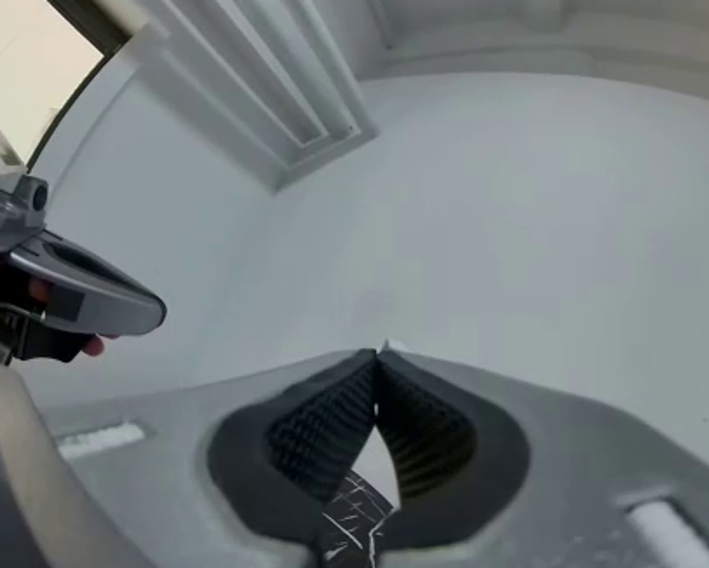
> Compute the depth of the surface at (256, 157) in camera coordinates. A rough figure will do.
135 centimeters
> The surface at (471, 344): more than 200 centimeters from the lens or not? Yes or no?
No
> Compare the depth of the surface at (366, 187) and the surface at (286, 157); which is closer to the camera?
The surface at (366, 187)
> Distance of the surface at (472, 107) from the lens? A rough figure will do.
105 centimeters
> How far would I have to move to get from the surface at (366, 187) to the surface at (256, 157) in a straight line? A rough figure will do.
69 centimeters
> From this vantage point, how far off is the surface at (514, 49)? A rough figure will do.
117 centimeters
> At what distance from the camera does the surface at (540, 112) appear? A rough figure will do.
88 centimeters
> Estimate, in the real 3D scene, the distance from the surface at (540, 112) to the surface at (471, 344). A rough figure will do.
108 centimeters
